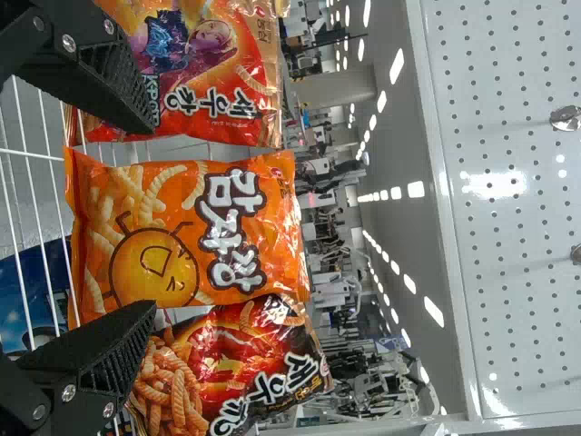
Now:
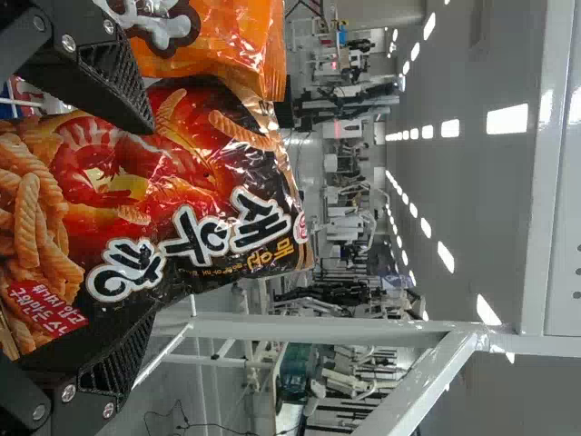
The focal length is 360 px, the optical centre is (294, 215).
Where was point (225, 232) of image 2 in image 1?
[282, 381]
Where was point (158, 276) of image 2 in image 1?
[245, 416]
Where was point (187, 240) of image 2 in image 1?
[262, 391]
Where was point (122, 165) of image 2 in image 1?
[223, 353]
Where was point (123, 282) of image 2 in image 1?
[229, 425]
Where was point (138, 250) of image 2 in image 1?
[238, 404]
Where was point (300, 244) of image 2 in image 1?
[325, 376]
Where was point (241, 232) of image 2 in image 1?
[291, 379]
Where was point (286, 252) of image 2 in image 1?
[317, 384]
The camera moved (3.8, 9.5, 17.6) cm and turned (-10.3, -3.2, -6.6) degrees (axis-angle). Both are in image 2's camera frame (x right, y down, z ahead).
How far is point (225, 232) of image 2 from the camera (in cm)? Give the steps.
Same point in image 1: (282, 381)
Lens distortion: small
With the camera's turn undone = (282, 381) rotated by (10.3, 3.2, 6.6) degrees = (288, 307)
Parallax in y = 307 - 232 = 75 px
Pixels from centre = 307 - 215 = 92 px
Depth = (focal length * move down - pixels from centre * move ahead) / parallax = (360 * 9.5 - 92 * 17.6) / 75 = (3420 - 1619.2) / 75 = 1800.8 / 75 = 24.0 cm
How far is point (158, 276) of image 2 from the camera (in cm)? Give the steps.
Same point in image 1: (245, 416)
Lens distortion: small
With the camera's turn undone = (245, 416) rotated by (10.3, 3.2, 6.6) degrees = (251, 332)
Parallax in x = 251 - 158 = 93 px
Pixels from centre = 251 - 294 = -43 px
Depth = (focal length * move right - pixels from centre * move ahead) / parallax = (360 * 3.8 - (-43) * 17.6) / 93 = (1368 - (-756.8)) / 93 = 2124.8 / 93 = 22.8 cm
